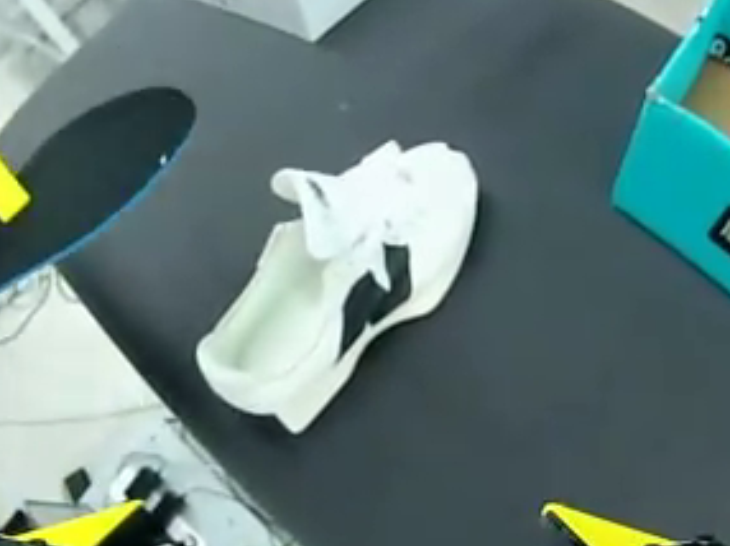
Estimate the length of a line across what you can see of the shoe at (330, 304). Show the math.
Actual size ~ 24.6 cm
Edge pixels: (278, 423), (401, 145)
Size in the image = sqrt((401 - 278)**2 + (423 - 145)**2) = 304 px
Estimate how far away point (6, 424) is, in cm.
142.9
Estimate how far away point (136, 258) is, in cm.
55.2
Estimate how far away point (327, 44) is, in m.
0.600
